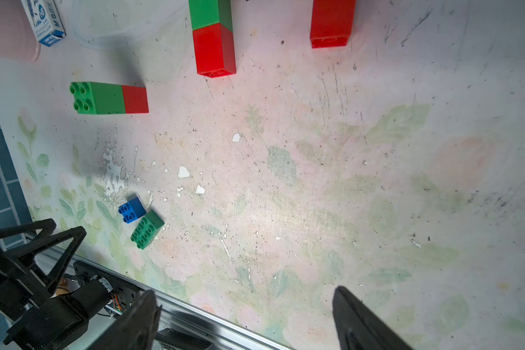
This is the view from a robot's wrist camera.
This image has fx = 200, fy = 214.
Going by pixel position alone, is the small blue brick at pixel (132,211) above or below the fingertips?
In the 2D image, the small blue brick at pixel (132,211) is above the fingertips.
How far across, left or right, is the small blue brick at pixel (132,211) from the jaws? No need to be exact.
18 centimetres to the left or so.
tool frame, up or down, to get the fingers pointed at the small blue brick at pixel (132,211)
Move down.
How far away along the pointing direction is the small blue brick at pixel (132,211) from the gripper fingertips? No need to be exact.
Around 22 centimetres to go.
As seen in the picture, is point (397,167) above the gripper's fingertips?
Yes.
